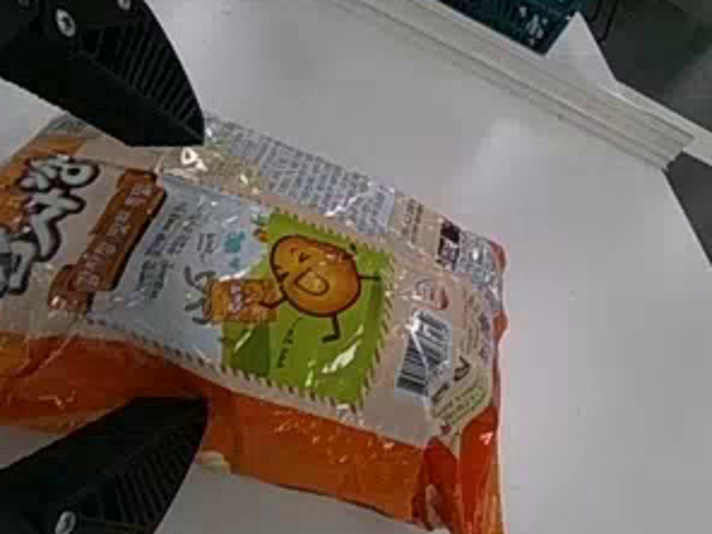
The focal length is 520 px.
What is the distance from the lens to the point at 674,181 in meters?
2.599

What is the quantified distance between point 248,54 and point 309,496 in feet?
1.019

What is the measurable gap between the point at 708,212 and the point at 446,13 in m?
2.664

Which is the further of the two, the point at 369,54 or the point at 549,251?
the point at 369,54

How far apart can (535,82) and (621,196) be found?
145 mm

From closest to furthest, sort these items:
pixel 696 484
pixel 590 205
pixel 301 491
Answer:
pixel 301 491
pixel 696 484
pixel 590 205

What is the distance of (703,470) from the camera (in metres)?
0.296

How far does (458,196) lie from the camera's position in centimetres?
37.7

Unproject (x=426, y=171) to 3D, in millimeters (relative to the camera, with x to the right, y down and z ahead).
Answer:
(53, -70, 381)

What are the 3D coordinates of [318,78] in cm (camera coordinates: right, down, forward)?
(-2.8, -14.5, 40.4)

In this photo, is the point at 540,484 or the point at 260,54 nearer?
the point at 540,484

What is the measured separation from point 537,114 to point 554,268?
0.729ft

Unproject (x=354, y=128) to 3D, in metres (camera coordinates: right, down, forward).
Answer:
(0.000, -0.100, 0.380)

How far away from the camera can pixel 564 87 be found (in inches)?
20.64

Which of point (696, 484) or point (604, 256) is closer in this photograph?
point (696, 484)

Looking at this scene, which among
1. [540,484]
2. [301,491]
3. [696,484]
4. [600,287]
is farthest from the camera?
[600,287]

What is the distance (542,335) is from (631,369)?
7.0 centimetres

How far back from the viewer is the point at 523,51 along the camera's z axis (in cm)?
50.5

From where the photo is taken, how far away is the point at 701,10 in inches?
250.11

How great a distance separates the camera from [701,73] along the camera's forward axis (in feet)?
14.438

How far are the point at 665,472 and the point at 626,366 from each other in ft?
0.226

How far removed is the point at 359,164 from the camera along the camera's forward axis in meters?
0.356

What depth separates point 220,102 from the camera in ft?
1.114
